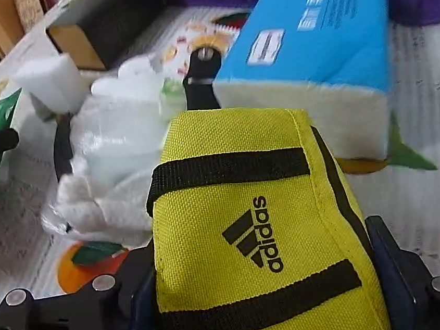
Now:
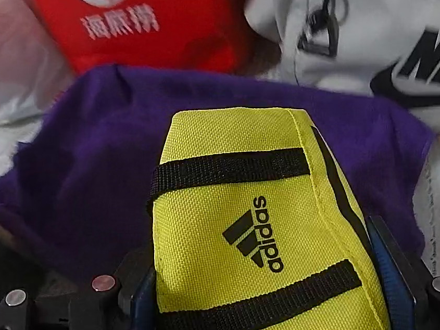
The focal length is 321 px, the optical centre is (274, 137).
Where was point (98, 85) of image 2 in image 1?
out of view
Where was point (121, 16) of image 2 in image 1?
out of view
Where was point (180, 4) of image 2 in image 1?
out of view
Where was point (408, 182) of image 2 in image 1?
out of view
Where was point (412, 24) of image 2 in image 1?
out of view
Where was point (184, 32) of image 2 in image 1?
out of view
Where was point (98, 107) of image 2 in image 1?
out of view
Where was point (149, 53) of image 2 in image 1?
out of view
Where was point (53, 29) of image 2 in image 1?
out of view
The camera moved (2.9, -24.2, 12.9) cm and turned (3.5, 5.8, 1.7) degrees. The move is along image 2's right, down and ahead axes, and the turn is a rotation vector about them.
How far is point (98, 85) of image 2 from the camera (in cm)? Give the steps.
Same point in image 1: out of view, so can't triangulate
Depth by eye ≈ 31.7 cm
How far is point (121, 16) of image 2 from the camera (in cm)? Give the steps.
Same point in image 1: out of view, so can't triangulate
Depth by eye ≈ 27.5 cm
